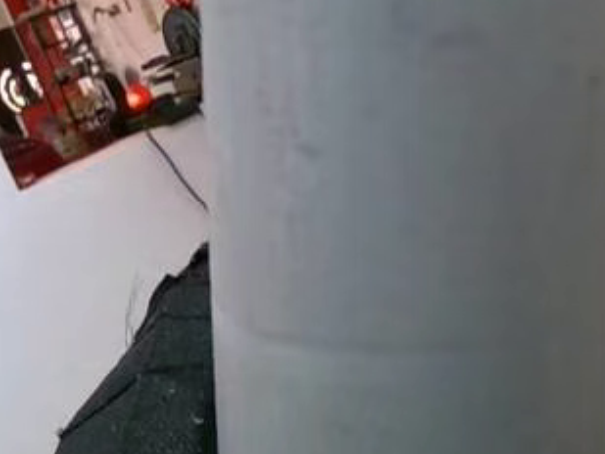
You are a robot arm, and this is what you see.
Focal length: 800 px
Camera distance of the surface at (x=369, y=435) in cm? Return JSON. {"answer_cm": 5.5}
Distance of the surface at (x=210, y=384) relative to the surface at (x=574, y=45) in cm? Return JSON. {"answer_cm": 4.1}
What's the range from the camera to the surface at (x=386, y=392) in cm? Return JSON. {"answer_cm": 5.4}
Find out if the surface at (x=574, y=45) is farther than 2.9 centimeters from the camera
Return JSON. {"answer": true}
what is distance of the surface at (x=433, y=161) to the camera
[cm] Return JSON. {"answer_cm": 5.2}
